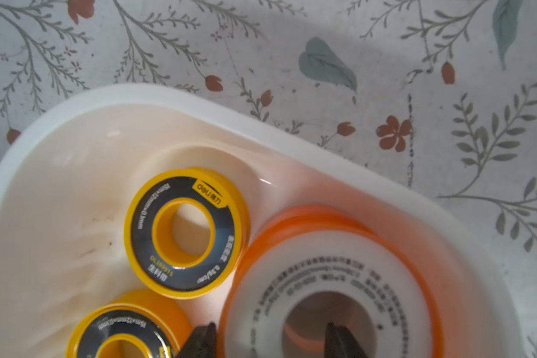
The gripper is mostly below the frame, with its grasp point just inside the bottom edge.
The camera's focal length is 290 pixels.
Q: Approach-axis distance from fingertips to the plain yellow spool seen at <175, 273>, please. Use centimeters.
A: 3.8
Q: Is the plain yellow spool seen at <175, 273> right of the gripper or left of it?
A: left
